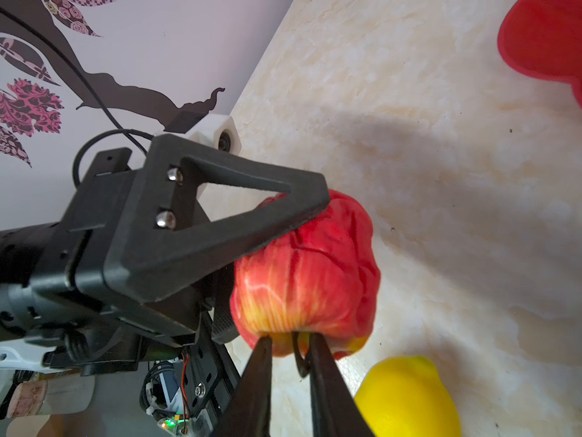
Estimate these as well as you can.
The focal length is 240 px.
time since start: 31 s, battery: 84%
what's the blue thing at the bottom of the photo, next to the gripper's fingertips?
the thing down there is actually yellow, and it looks like a smooth, rounded fruit, maybe a lemon.
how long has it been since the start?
31 seconds
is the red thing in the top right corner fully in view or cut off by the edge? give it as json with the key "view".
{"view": "cut off"}
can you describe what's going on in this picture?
a black robot gripper is over a pale, marbled surface, with a wrinkly red and yellow fruit-like object at its jaws. there's a yellow object near the bottom and part of something red in the top right corner. off to the left you can see cables, some electronics and a pale wall with dark and pink tree-like decorations.
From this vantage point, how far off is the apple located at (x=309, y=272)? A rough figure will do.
88 mm
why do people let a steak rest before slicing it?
resting helps the meat hold on to its juices so less runs out when you cut it.
